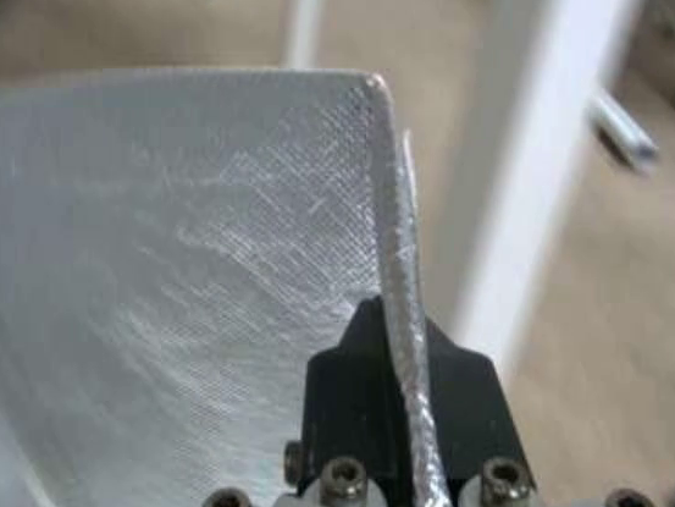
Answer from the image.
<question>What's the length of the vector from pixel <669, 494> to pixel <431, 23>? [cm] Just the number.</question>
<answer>100.2</answer>
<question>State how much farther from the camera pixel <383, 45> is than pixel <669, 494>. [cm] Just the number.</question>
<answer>67.3</answer>
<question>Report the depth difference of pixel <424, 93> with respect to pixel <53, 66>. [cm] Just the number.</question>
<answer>23.1</answer>
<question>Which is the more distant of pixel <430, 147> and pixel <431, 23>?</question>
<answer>pixel <431, 23></answer>
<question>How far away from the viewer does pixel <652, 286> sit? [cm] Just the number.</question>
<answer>75.8</answer>
